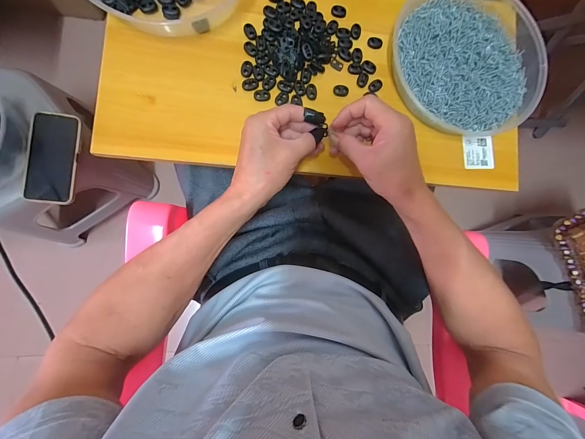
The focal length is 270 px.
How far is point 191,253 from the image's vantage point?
11.25 inches

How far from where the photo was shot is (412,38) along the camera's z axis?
37.9 cm

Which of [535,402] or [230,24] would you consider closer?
[535,402]

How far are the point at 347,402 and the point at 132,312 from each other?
0.715ft

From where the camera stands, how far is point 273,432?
7.34 inches

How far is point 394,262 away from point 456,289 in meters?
0.087

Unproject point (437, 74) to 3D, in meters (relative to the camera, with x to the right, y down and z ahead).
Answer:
(0.207, -0.206, 0.386)

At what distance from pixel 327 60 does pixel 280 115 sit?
15.1 centimetres

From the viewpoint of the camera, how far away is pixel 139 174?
735 mm

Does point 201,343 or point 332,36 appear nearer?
point 201,343

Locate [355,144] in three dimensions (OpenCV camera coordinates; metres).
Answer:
(0.071, -0.086, 0.309)

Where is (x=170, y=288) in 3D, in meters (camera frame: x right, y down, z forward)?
(-0.129, 0.073, 0.286)

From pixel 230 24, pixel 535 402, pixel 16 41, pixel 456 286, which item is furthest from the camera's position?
pixel 16 41

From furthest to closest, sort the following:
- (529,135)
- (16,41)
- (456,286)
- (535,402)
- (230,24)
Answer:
(529,135)
(16,41)
(230,24)
(456,286)
(535,402)

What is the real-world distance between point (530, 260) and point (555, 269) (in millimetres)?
66

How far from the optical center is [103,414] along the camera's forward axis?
0.213 meters

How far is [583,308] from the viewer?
0.630 m

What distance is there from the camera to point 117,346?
10.42 inches

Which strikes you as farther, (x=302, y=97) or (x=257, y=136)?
(x=302, y=97)

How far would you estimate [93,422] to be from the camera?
205 millimetres

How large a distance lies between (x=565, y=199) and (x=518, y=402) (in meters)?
1.026

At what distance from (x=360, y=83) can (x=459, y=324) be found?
346 millimetres

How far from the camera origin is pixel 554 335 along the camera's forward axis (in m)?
0.996
